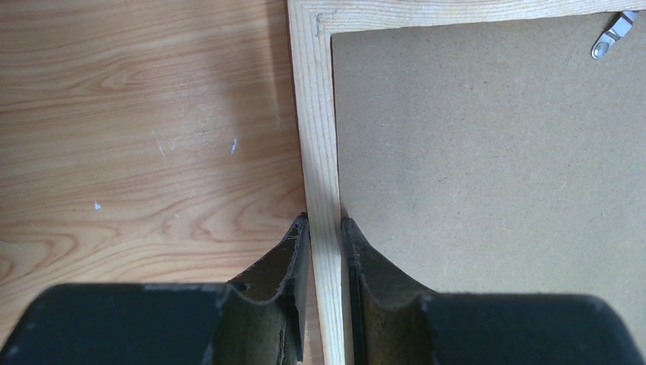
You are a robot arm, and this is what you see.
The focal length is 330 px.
lateral gap to the small clip (m; count right as positive)	+0.121
gripper advance to level with the small clip (m)	0.054
